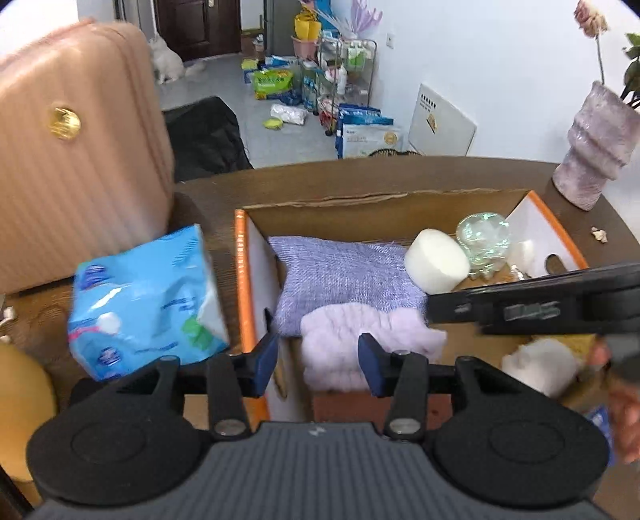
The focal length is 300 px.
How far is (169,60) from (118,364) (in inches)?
143.93

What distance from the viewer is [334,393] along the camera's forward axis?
185 mm

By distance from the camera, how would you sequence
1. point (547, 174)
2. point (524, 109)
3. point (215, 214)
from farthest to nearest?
point (524, 109), point (547, 174), point (215, 214)

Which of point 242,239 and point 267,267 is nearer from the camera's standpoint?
point 242,239

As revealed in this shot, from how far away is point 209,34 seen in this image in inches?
114.01

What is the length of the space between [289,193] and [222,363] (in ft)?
0.933

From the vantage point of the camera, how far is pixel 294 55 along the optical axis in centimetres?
214.8

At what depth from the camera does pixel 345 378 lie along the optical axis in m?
0.184

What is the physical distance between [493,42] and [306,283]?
3.499 feet

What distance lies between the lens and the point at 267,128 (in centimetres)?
189.4

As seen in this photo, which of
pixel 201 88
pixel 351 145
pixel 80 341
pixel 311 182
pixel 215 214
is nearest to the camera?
pixel 80 341

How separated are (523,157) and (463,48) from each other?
498mm

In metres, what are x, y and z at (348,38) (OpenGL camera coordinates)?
(0.179, 1.400, -1.433)

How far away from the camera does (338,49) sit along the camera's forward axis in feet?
4.598

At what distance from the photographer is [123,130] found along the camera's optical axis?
173 millimetres

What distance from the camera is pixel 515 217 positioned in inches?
11.99

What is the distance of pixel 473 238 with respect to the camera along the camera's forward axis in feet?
0.841

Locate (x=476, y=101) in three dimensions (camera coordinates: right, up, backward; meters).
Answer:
(0.570, 0.600, -0.850)

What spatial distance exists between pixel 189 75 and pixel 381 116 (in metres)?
2.604

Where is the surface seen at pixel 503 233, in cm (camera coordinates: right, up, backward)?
(17.9, 3.3, -25.1)

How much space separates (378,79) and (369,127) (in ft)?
1.414

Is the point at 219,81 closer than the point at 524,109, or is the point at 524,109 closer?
the point at 524,109

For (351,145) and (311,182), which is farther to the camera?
(351,145)
